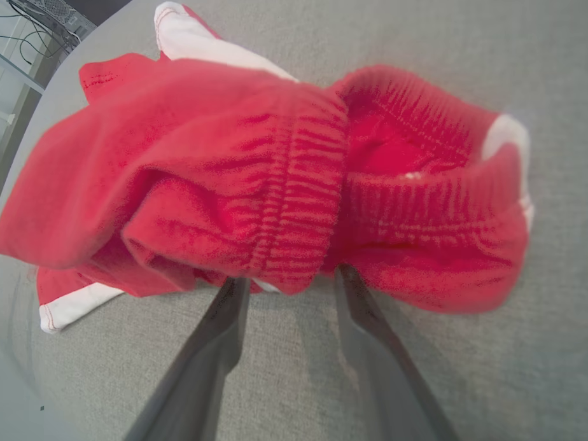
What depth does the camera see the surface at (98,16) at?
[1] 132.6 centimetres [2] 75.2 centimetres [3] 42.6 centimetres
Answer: 1
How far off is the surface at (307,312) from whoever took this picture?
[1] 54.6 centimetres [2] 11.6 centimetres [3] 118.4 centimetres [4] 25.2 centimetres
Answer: 2
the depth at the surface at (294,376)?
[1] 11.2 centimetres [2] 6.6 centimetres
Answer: 1
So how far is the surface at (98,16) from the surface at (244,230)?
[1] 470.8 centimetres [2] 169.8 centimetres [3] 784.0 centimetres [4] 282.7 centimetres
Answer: 2
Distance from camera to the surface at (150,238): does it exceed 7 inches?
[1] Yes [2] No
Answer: 2
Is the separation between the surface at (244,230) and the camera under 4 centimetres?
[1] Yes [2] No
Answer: 2
